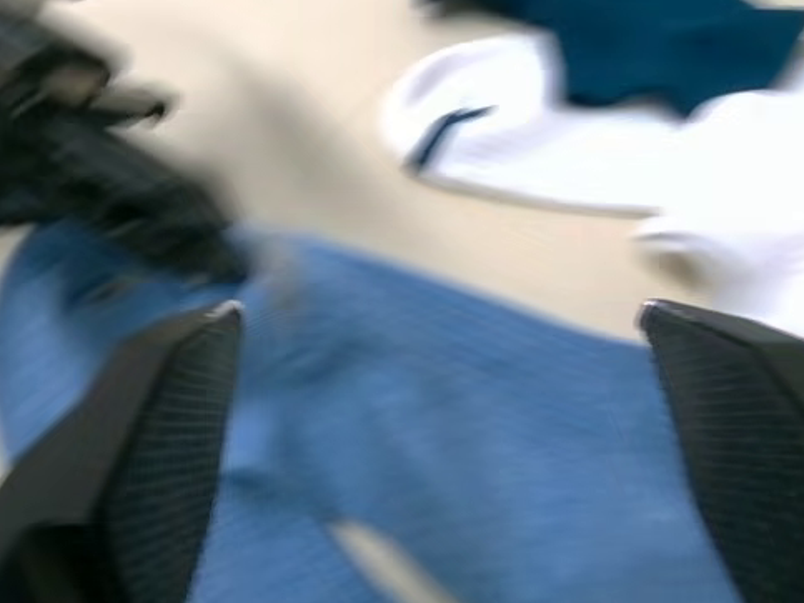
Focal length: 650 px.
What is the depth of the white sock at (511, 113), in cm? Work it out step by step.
Actual size ~ 10.2 cm
Edge pixels: (392, 91), (670, 143)
Size in pixels = sqrt((670 - 392)**2 + (143 - 91)**2) = 283 px
Depth = focal length * actual size / size in pixels = 650 * 10.2 / 283 = 23.4 cm
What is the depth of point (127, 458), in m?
0.06
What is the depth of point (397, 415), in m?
0.18
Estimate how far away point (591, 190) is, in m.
0.21
